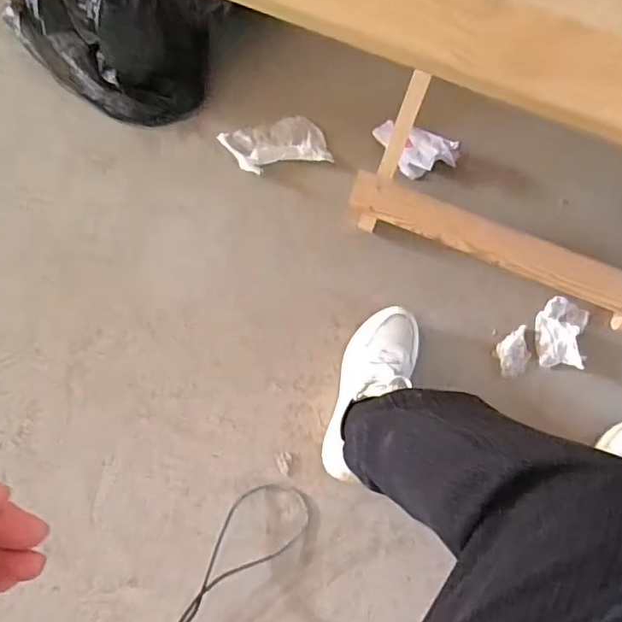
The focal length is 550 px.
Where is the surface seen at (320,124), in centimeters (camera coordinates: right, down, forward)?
(1.6, -30.8, 91.2)

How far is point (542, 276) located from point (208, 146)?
1.811ft

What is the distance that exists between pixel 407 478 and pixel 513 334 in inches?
15.84

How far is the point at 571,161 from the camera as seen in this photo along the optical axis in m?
0.869

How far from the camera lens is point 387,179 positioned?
78.6 centimetres

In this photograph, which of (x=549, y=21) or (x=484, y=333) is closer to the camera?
(x=549, y=21)

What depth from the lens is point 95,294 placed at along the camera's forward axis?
0.842 meters

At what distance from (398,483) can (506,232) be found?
1.424ft

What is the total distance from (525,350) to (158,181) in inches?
24.59

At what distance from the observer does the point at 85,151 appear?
891 mm

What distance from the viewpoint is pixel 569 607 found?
0.295 metres

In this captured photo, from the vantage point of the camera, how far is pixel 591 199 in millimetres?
874

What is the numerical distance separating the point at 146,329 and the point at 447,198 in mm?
533

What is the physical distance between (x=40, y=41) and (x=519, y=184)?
807 mm

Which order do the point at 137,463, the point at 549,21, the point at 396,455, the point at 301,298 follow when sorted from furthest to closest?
the point at 301,298 > the point at 137,463 > the point at 396,455 > the point at 549,21

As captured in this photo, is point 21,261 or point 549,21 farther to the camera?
point 21,261

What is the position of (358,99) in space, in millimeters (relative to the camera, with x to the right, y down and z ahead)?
(78, -349, 913)

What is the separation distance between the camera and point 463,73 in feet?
1.136

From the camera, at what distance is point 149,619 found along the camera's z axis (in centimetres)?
70.4

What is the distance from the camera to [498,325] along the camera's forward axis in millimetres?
847

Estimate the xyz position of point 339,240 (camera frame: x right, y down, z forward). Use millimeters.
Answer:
(45, -110, 859)

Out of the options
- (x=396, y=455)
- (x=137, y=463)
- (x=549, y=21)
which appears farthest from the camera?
(x=137, y=463)
